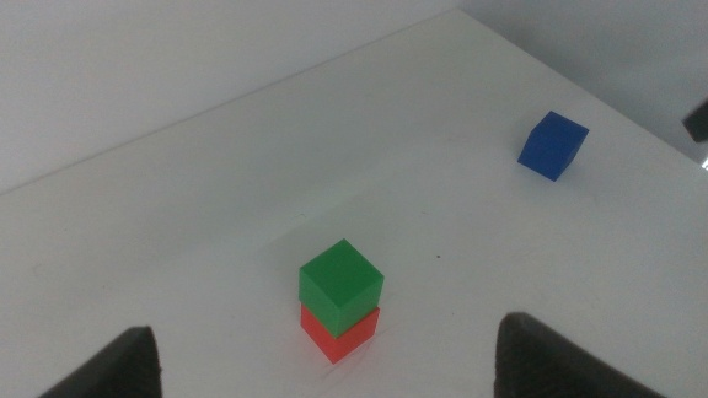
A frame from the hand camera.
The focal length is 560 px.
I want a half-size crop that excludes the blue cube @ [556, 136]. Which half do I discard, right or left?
right
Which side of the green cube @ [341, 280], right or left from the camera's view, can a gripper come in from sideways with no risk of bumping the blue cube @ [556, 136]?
left
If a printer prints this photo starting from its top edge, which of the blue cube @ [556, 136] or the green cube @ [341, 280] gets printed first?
the blue cube
